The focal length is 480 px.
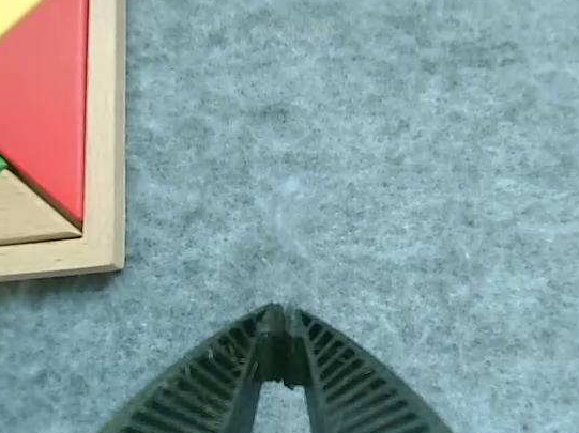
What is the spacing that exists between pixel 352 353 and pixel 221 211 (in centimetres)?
7.1

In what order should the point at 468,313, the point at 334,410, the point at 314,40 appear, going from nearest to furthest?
the point at 334,410
the point at 468,313
the point at 314,40

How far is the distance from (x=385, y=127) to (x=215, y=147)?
2.27 inches

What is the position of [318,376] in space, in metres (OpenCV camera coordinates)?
(0.006, 0.032, 0.097)

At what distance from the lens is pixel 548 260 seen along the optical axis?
14.5 centimetres

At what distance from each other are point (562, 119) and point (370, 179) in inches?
2.65

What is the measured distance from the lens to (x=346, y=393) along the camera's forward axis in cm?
9.2

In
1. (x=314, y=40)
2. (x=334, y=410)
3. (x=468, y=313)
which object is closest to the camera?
(x=334, y=410)

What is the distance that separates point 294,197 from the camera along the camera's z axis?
0.157 metres

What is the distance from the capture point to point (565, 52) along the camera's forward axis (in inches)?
6.48

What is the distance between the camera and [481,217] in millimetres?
151

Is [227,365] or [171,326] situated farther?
[171,326]

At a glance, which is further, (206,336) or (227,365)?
(206,336)

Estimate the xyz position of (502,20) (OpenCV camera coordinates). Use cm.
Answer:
(7.5, -6.9, 17.0)

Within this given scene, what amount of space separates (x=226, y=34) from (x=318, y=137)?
0.052 meters

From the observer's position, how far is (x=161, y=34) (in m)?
0.179

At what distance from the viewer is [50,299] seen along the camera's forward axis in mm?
153

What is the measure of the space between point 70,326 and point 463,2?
0.562 ft

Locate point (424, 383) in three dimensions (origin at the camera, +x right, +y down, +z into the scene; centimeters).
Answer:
(3.9, 4.9, 13.8)

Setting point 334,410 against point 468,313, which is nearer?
point 334,410

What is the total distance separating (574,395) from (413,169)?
0.268ft

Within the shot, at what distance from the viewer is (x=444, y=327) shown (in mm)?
142

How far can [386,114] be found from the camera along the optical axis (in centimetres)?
16.3
